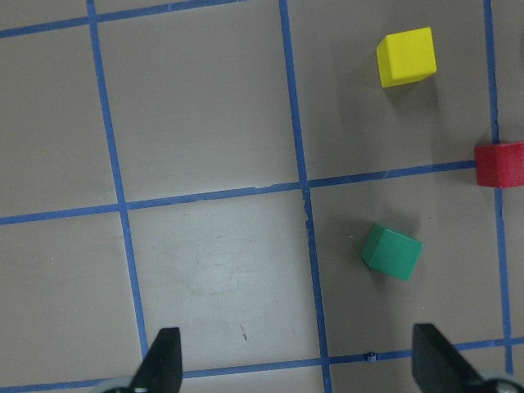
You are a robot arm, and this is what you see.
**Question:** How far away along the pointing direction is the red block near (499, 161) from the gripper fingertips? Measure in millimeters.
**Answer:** ~273 mm

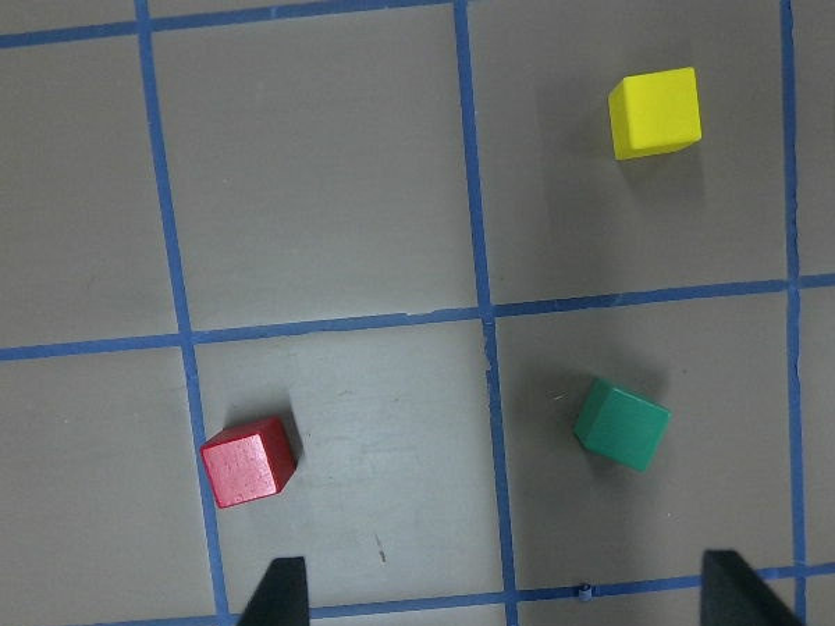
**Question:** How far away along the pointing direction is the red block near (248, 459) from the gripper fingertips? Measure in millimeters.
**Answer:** ~312 mm

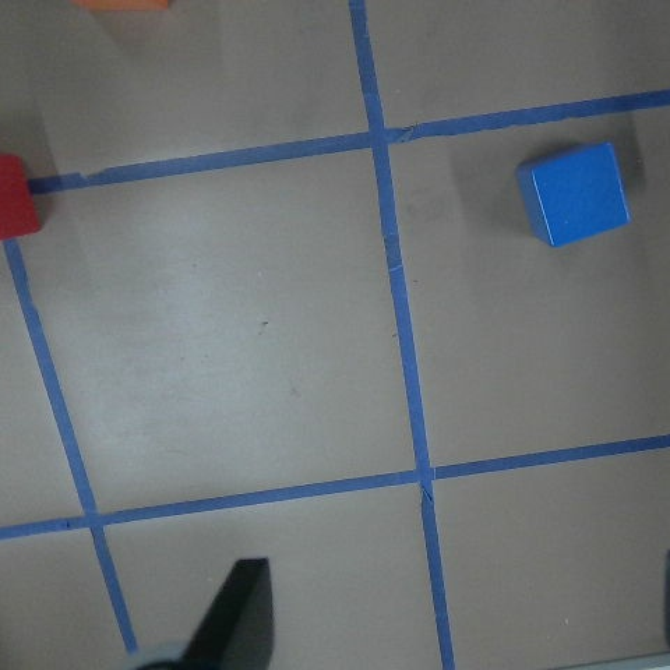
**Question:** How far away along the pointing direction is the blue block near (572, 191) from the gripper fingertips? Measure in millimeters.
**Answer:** ~229 mm

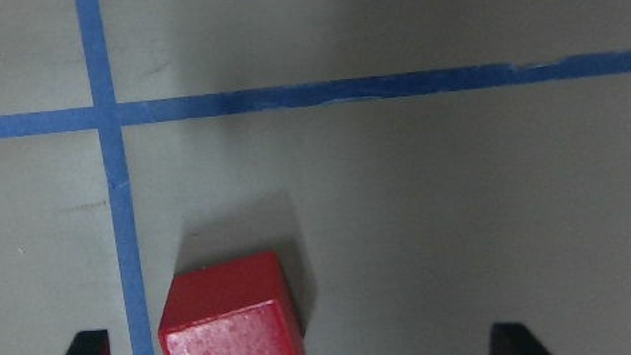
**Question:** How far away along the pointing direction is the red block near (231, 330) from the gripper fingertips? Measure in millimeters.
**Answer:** ~65 mm

